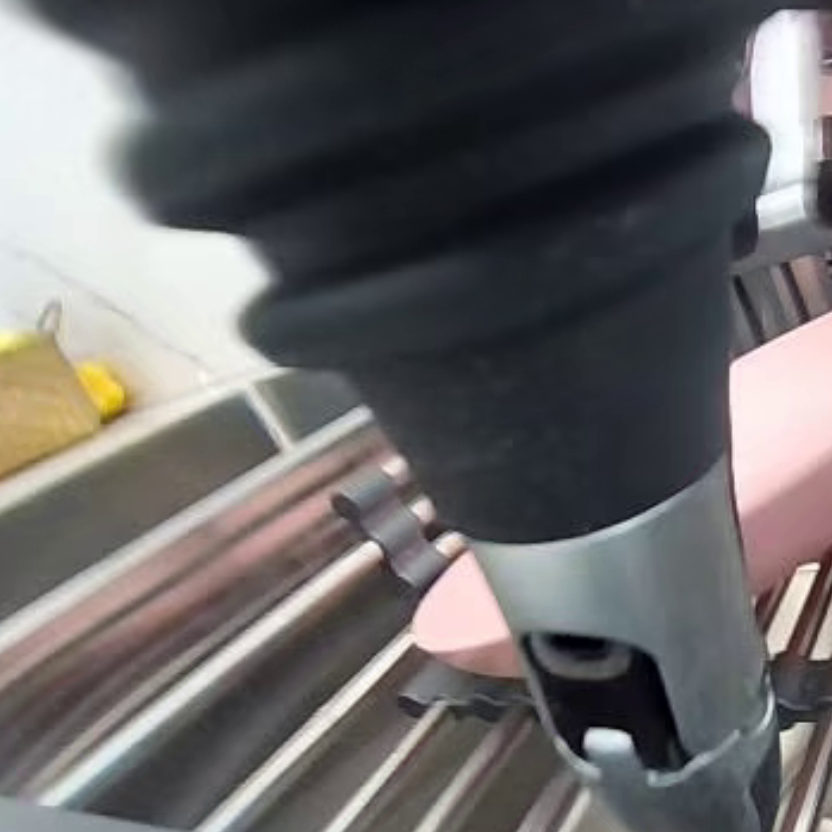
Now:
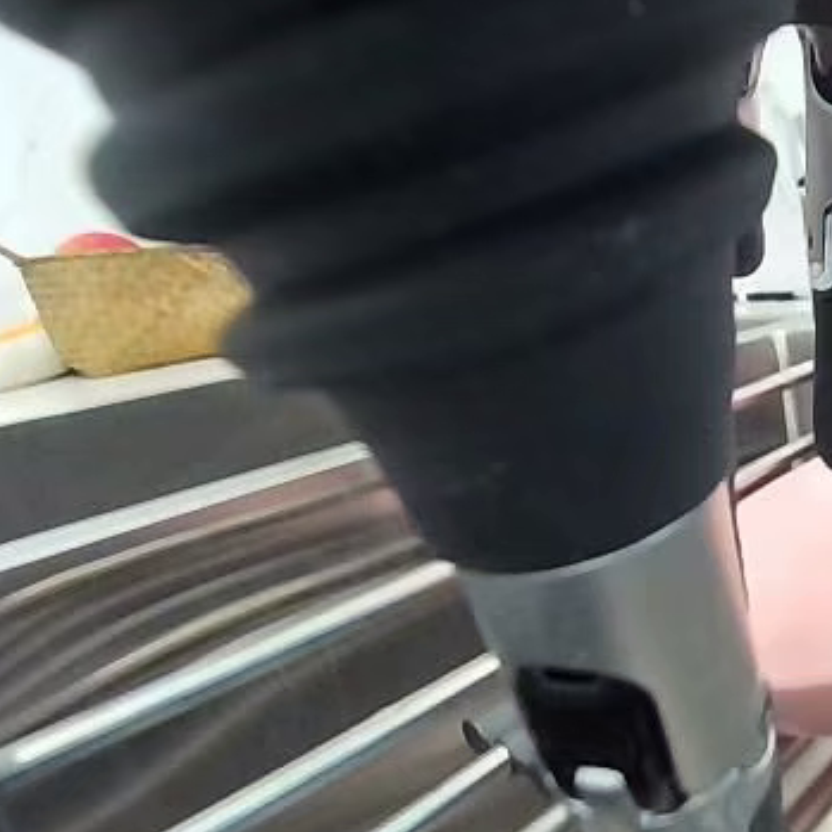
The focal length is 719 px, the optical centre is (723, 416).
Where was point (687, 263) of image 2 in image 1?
on the gripper
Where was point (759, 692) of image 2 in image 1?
on the gripper
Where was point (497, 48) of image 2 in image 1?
on the gripper
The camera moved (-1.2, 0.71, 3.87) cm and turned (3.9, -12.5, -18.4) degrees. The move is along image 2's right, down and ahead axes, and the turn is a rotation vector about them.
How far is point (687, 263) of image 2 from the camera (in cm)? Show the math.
In image 1: it moves with the camera, so can't triangulate
Estimated depth ~ 5.2 cm
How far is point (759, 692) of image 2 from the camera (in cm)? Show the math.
In image 1: it moves with the camera, so can't triangulate
Estimated depth ~ 7.5 cm
